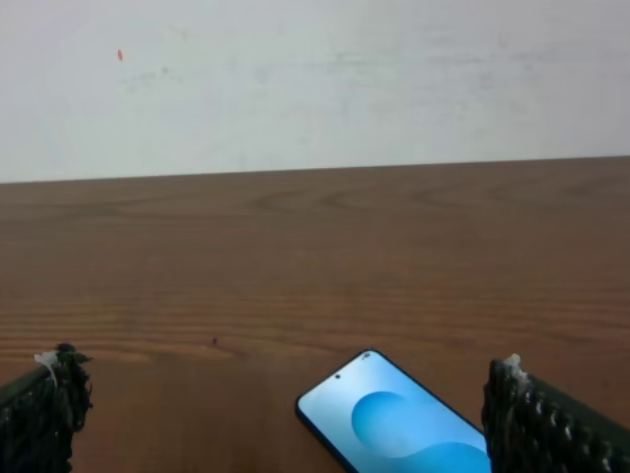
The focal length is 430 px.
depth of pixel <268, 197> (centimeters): 53.6
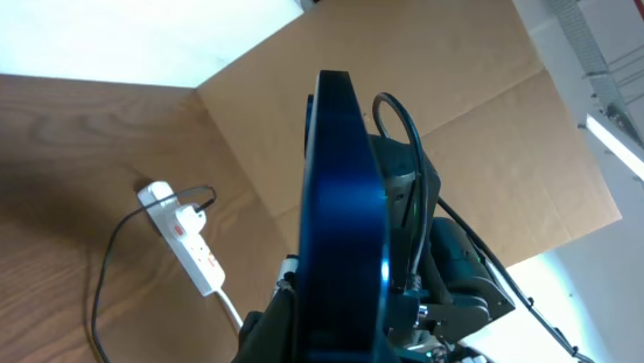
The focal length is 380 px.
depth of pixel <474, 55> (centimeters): 85.8
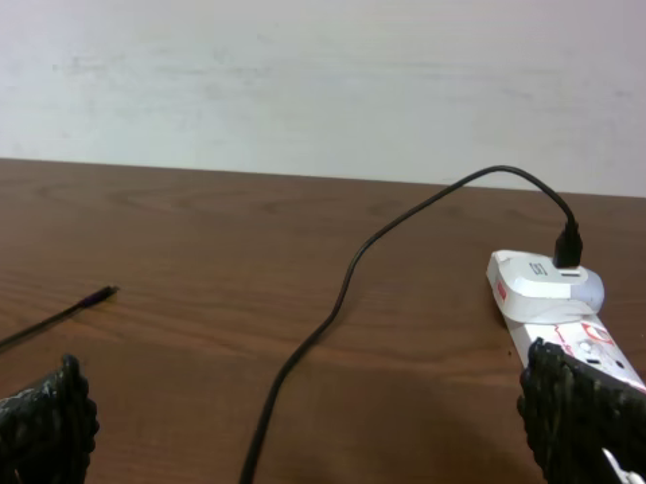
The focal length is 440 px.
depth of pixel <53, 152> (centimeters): 63.6
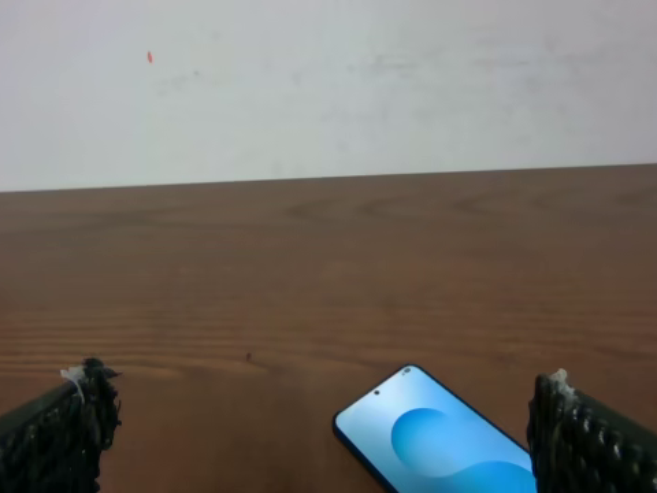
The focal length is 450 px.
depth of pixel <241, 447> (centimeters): 26.7
